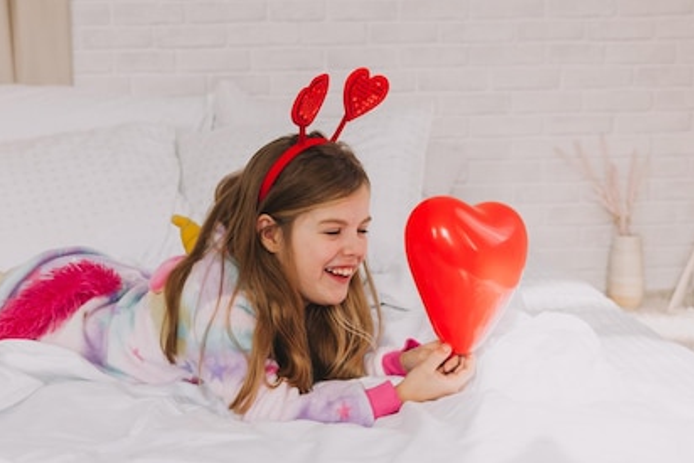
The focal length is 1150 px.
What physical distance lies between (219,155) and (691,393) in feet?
3.95

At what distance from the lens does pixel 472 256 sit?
4.98ft

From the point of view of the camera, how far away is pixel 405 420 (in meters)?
1.48

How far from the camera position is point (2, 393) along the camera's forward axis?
1556 mm

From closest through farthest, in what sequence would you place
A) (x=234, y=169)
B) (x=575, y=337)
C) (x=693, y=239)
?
(x=575, y=337) < (x=234, y=169) < (x=693, y=239)

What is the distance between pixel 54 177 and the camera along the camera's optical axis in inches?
95.0

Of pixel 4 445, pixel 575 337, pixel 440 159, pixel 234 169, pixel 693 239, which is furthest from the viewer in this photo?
pixel 693 239

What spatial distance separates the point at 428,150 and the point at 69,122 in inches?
36.8

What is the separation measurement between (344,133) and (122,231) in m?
0.55

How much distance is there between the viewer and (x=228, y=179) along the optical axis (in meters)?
1.82

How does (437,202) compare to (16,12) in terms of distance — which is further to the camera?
(16,12)

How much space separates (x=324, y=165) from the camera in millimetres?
1699

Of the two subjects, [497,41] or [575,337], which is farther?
[497,41]

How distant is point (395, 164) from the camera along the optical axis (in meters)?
2.51

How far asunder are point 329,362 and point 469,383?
261mm

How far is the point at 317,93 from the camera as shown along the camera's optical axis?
177cm

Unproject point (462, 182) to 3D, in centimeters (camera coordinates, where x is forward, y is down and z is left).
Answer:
(347, -15, -35)

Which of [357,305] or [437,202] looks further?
[357,305]

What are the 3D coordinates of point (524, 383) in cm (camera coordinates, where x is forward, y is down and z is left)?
(154, 20, -24)

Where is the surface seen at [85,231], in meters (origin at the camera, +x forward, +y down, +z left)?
(2.34, 0.00, 0.54)

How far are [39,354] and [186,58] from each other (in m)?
1.76

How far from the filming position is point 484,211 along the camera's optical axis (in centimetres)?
158

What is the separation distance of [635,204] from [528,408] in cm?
231
